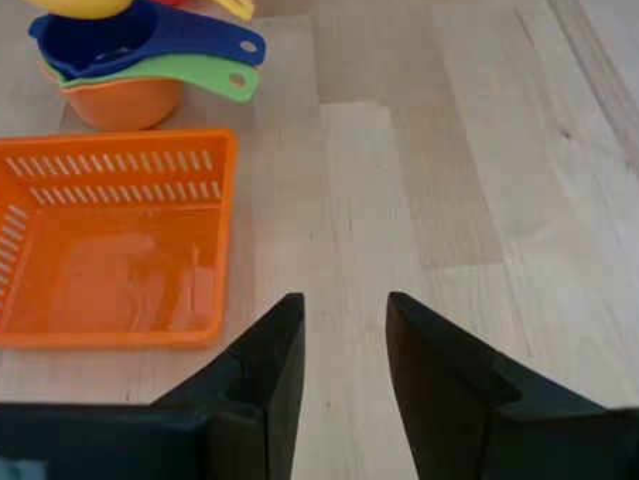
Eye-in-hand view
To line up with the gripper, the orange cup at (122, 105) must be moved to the right in this image.
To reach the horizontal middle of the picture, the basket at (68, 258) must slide right.
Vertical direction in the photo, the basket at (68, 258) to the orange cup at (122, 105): up.
